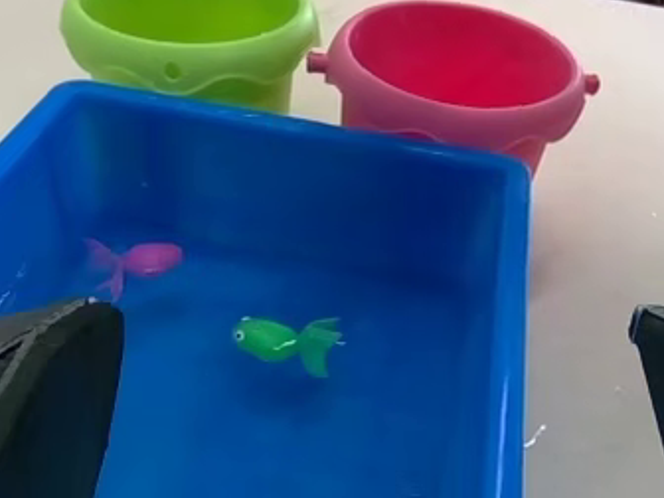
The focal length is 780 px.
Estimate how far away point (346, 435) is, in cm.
27.5
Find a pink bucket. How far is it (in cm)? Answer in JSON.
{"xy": [457, 74], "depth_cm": 39.3}
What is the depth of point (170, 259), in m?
0.337
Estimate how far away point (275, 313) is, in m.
0.322
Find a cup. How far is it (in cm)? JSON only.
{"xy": [242, 42], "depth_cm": 33.0}
